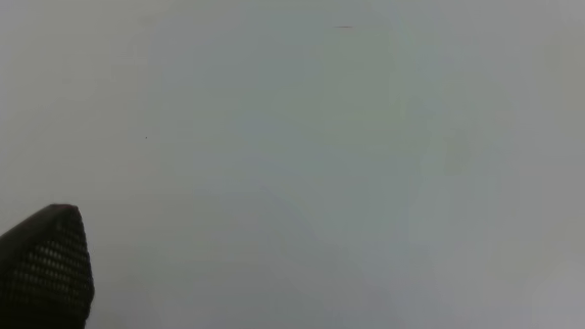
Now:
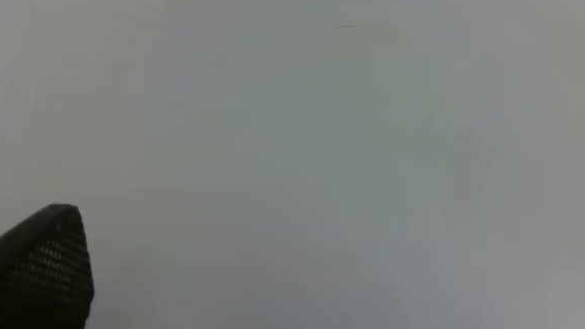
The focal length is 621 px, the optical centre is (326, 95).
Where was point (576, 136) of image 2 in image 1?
[575, 137]
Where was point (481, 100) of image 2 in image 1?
[480, 101]
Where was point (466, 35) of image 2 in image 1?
[465, 36]
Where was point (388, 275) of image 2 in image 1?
[388, 276]
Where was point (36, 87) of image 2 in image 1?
[36, 88]
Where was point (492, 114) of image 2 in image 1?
[491, 116]
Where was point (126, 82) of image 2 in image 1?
[126, 83]
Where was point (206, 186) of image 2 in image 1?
[206, 187]
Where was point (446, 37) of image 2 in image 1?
[446, 38]
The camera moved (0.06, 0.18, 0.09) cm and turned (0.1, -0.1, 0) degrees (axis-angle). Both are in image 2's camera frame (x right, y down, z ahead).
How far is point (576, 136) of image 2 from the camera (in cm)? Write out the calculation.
Match in image 1: (575, 137)
Lens distortion: small
Corrected for the turn = (575, 137) rotated by (-0.1, 0.1, 0) degrees = (576, 138)
Disparity in y = 138 − 136 = 2 px, too small to triangulate
Estimated depth ≈ 41.1 cm
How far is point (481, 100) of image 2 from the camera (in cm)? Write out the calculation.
Match in image 1: (480, 101)
Lens distortion: small
Corrected for the turn = (480, 101) rotated by (-0.1, 0.1, 0) degrees = (481, 102)
Disparity in y = 102 − 100 = 2 px, too small to triangulate
Estimated depth ≈ 42.4 cm
